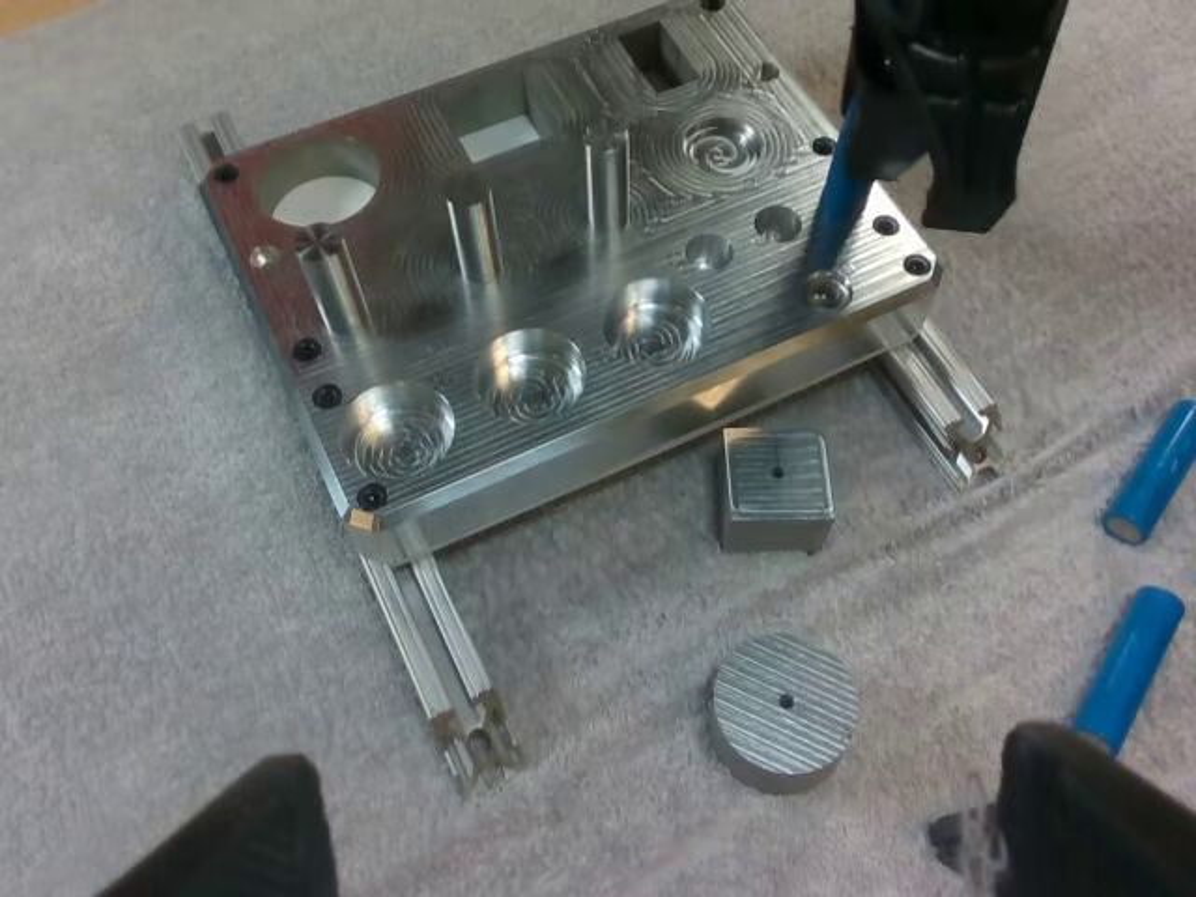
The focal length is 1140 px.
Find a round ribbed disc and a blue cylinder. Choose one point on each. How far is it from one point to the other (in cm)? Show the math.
Round ribbed disc: pixel (787, 699), depth ≈ 38.6 cm
Blue cylinder: pixel (1118, 690), depth ≈ 40.0 cm
Gap across the image ≈ 11.7 cm
Depth gap = 40.0 − 38.6 = 1.4 cm
Distance = √(gap across the image² + depth gap²) = √(11.7² + 1.4²) = 11.8 cm
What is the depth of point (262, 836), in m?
0.08
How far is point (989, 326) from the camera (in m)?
0.49
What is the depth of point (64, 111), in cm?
55.4
